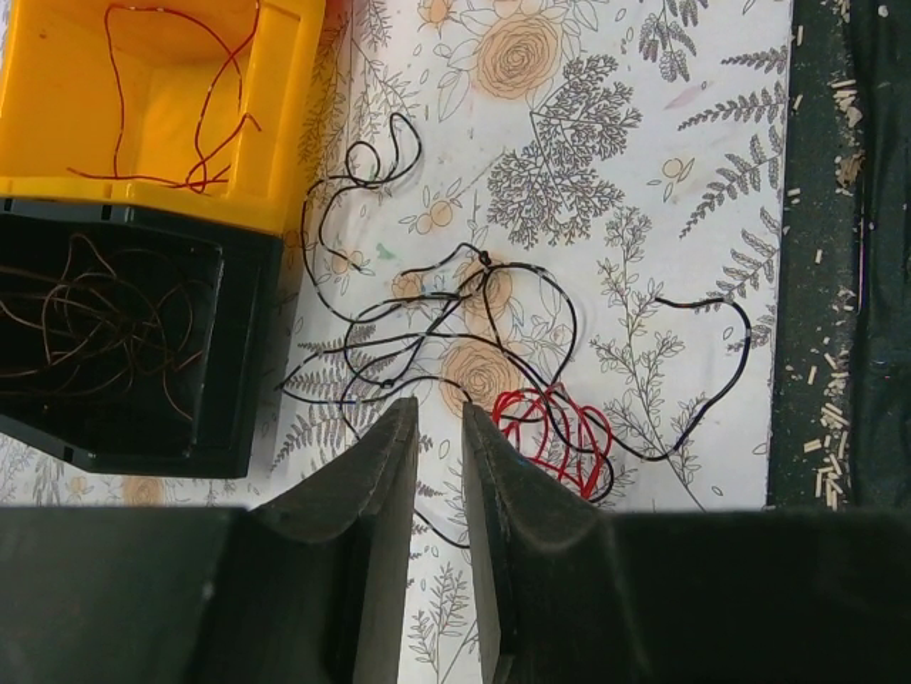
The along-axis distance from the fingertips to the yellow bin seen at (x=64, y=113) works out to 0.234 m.
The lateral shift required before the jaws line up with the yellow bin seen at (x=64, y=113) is 0.226 m left.
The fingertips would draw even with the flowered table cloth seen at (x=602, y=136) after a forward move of 0.134 m.
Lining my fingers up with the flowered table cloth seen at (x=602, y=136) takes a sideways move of 0.066 m right.
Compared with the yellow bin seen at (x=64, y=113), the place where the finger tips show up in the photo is lower.
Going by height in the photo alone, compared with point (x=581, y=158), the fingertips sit lower.
